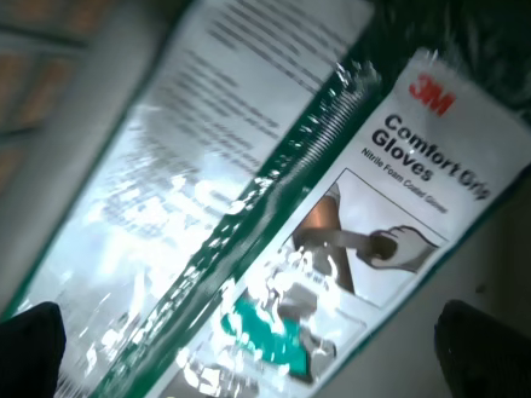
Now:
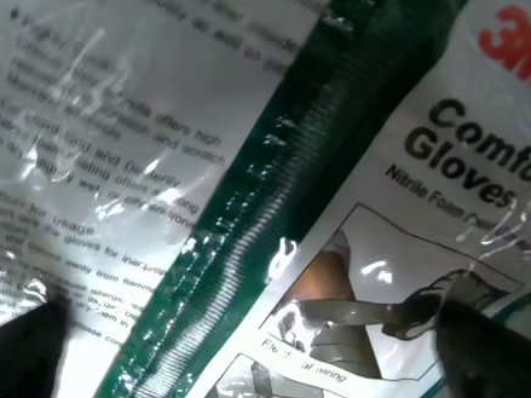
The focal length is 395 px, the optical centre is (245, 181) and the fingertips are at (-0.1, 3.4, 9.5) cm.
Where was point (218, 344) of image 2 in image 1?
[256, 254]
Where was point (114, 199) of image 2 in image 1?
[216, 152]
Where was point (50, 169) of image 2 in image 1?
[185, 131]
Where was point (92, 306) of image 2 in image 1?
[183, 224]
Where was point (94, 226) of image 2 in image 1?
[201, 168]
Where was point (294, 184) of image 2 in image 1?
[313, 154]
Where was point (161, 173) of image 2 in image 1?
[244, 139]
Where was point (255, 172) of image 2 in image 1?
[293, 145]
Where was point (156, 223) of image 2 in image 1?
[235, 170]
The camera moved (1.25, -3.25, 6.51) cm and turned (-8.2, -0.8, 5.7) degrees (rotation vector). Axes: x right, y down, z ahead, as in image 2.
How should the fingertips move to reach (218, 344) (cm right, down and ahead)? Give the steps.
Same point in image 1: (256, 254)
Lens distortion: small
Without the rotation = (256, 254) rotated by (8.2, 0.8, -5.7) degrees = (266, 195)
Parallax in y = 195 − 344 = -149 px
Pixels from centre = 195 − 181 = 14 px
Depth = (focal length × move down − pixels from centre × move ahead) ÷ parallax = (395 × (-3.25) − 14 × 6.51) ÷ (-149) = (-1283.75 − 91.14) ÷ (-149) = -1374.89 ÷ (-149) = 9.2 cm
Right of the camera = (x − centre x) × depth ÷ focal length = (218 − 245) × 9.2 ÷ 395 = -0.6 cm
Down from the camera = (y − centre y) × depth ÷ focal length = (344 − 181) × 9.2 ÷ 395 = 3.8 cm
From the fingertips = (right, down, depth) − fingertips = (-0.6, 3.8, 9.2) − (-0.1, 3.4, 9.5) = (-0.5, 0.4, -0.3) cm
Between the fingers? yes
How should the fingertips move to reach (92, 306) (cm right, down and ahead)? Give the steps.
Same point in image 1: (183, 224)
Lens distortion: small
Without the rotation = (183, 224) rotated by (8.2, 0.8, -5.7) degrees = (191, 173)
Parallax in y = 173 − 306 = -133 px
Pixels from centre = 173 − 181 = -8 px
Depth = (focal length × move down − pixels from centre × move ahead) ÷ parallax = (395 × (-3.25) − (-8) × 6.51) ÷ (-133) = (-1283.75 − (-52.08)) ÷ (-133) = -1231.67 ÷ (-133) = 9.3 cm
Right of the camera = (x − centre x) × depth ÷ focal length = (92 − 245) × 9.3 ÷ 395 = -3.6 cm
Down from the camera = (y − centre y) × depth ÷ focal length = (306 − 181) × 9.3 ÷ 395 = 2.9 cm
From the fingertips = (right, down, depth) − fingertips = (-3.6, 2.9, 9.3) − (-0.1, 3.4, 9.5) = (-3.5, -0.5, -0.2) cm
Between the fingers? maybe
